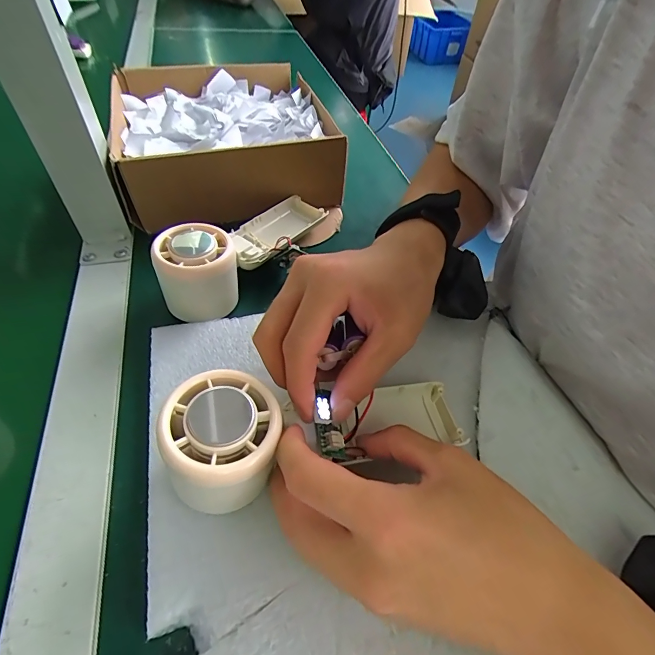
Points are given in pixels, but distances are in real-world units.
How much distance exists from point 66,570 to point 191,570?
0.213 ft

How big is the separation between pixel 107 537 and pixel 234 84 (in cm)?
46.7

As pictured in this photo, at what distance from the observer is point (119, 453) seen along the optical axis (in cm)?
22.6

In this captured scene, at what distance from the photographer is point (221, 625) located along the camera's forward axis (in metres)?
0.170

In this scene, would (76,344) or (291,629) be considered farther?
(76,344)

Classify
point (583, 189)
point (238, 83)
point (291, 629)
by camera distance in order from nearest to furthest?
point (291, 629) < point (583, 189) < point (238, 83)

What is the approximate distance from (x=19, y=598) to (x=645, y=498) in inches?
13.09

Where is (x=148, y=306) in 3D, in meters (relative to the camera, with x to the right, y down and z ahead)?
(-0.142, -0.016, 0.303)

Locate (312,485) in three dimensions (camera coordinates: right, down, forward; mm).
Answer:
(-6, 63, 154)

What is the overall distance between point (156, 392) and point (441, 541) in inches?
7.29

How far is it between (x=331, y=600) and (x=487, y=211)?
1.065ft

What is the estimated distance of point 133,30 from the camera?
0.810 m

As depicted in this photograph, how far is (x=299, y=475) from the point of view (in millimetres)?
157

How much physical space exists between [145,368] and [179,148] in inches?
8.76

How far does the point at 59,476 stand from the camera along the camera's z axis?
0.710ft

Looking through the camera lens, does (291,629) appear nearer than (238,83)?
Yes

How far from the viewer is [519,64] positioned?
0.781 ft

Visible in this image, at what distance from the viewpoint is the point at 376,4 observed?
1.067 metres

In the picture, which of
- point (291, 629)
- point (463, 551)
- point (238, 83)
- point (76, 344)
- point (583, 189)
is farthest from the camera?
point (238, 83)

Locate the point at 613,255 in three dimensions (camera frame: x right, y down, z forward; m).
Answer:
(0.144, -0.036, 0.193)

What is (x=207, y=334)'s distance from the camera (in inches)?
10.66

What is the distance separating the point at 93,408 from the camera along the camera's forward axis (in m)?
0.243

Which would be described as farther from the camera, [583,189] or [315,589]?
[583,189]
